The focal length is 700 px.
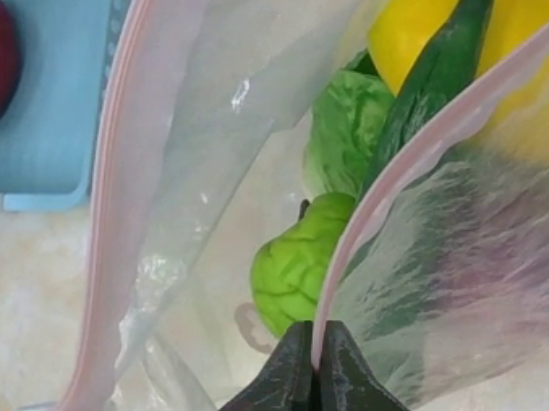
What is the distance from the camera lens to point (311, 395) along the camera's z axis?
105mm

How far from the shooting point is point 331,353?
12.2cm

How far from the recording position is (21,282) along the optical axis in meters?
0.55

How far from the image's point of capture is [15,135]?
0.57 meters

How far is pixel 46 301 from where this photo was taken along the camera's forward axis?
0.53 meters

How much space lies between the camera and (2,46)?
55.6cm

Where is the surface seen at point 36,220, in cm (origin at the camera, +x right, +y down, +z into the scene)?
(-17.9, 1.2, 54.8)

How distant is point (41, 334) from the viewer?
52.9 cm

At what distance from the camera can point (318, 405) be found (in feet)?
0.34

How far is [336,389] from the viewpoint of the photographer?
10.4cm
